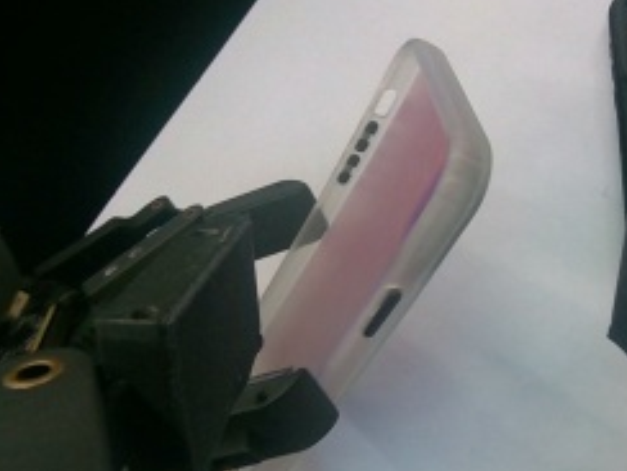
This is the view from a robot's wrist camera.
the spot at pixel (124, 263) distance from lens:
20.3 cm.
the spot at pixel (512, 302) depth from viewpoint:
21.5 cm.
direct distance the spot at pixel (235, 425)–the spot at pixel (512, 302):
12.8 cm.
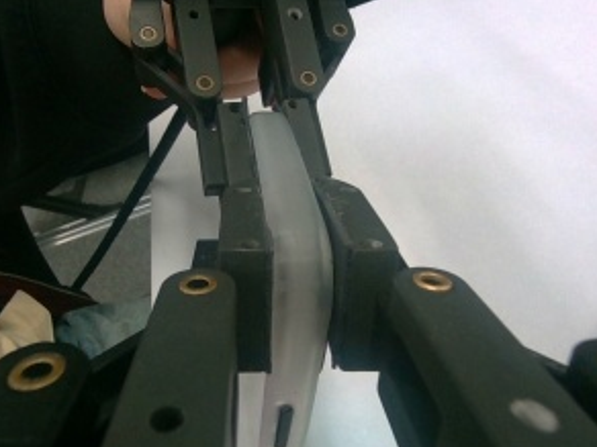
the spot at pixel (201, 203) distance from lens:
35.2 cm.
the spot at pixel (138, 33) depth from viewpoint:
13.1 cm.
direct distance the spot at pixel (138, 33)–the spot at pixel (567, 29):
38.4 cm.
